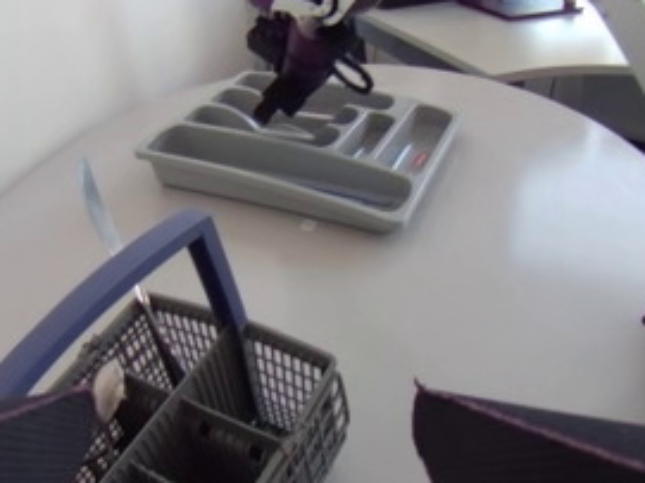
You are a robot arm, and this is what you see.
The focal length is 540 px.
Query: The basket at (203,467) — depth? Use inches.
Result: In this image, the depth of the basket at (203,467) is roughly 12.8 inches.
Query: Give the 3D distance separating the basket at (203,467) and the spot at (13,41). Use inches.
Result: From the basket at (203,467) to the spot at (13,41) it is 28.2 inches.
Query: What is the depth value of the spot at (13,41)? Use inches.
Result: Relative to the camera, the spot at (13,41) sits at a depth of 27.5 inches.
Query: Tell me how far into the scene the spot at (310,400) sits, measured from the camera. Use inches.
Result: The z-distance from the camera to the spot at (310,400) is 11.2 inches.
